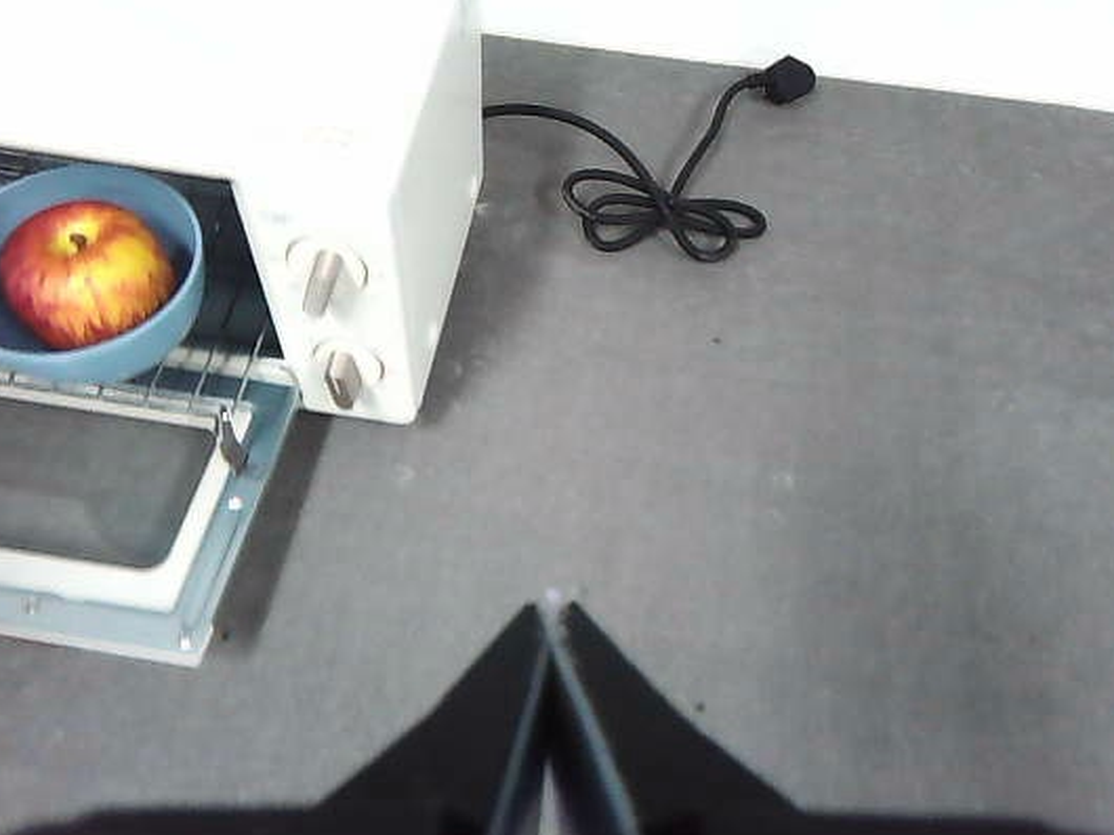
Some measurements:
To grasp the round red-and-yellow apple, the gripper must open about 7 cm.
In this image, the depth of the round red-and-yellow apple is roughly 43 cm.
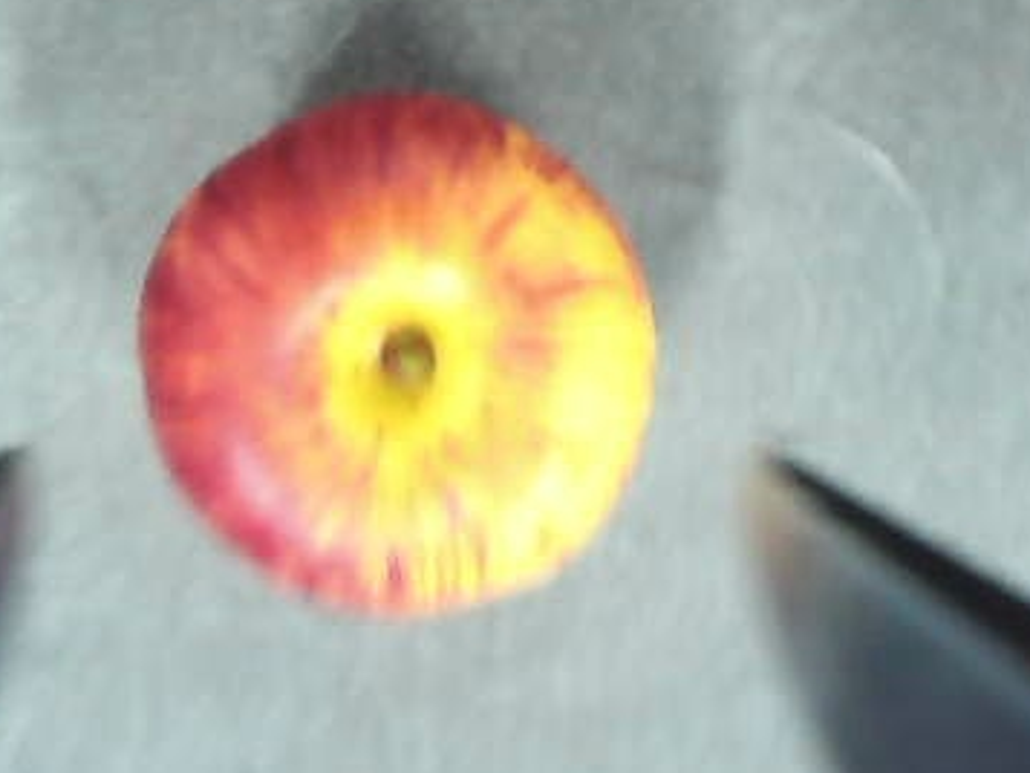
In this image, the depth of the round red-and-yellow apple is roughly 17 cm.
